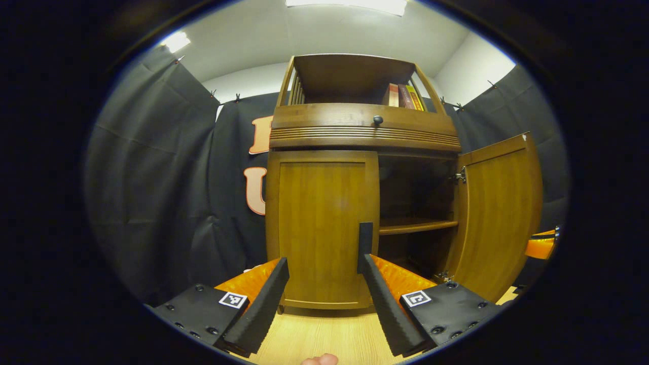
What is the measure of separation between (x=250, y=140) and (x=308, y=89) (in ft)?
1.54

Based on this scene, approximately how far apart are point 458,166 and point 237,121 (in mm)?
1191

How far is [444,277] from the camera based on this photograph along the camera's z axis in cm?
31.8

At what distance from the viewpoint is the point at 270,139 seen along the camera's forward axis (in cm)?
37.1

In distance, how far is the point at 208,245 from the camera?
67.1 centimetres

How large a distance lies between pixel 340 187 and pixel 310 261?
0.21 m

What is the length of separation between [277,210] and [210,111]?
1035mm

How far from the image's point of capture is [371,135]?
1.171 feet

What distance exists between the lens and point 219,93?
136.3cm

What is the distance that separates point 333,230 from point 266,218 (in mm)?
158

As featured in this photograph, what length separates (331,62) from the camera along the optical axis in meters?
0.53

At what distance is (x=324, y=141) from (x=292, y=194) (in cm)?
15.7

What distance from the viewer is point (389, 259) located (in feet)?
2.24

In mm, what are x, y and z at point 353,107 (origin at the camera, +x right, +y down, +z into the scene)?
(75, -228, 373)

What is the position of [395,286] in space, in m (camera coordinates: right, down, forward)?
(0.049, 0.079, 0.083)

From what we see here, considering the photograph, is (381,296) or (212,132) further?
(212,132)

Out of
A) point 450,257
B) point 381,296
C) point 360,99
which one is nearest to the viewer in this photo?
point 381,296

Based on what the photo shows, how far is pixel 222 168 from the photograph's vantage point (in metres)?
0.83

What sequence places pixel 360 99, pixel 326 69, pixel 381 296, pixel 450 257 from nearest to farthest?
pixel 381 296
pixel 450 257
pixel 326 69
pixel 360 99

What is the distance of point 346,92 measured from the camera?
747mm

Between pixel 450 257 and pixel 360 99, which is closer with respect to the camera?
pixel 450 257

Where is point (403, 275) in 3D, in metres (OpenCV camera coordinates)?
(0.061, 0.078, 0.095)

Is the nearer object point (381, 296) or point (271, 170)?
point (381, 296)
